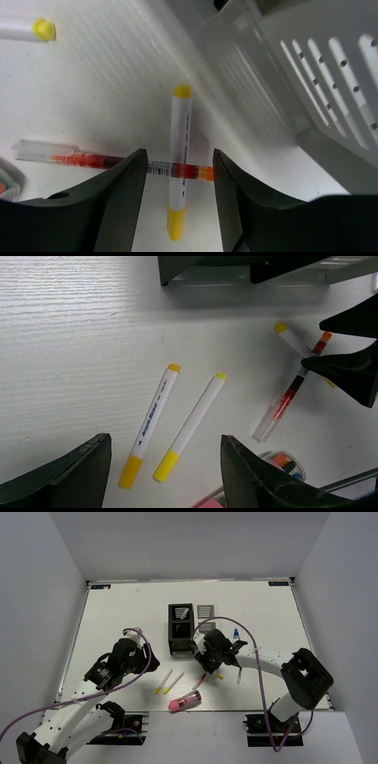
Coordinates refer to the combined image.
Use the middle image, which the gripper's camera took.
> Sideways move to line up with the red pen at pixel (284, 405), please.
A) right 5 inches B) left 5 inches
A
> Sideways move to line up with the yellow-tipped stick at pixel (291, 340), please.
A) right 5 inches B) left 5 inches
A
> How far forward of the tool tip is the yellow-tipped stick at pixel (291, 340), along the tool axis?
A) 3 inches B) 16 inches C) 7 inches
C
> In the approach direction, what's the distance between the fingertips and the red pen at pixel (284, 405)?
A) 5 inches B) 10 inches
A
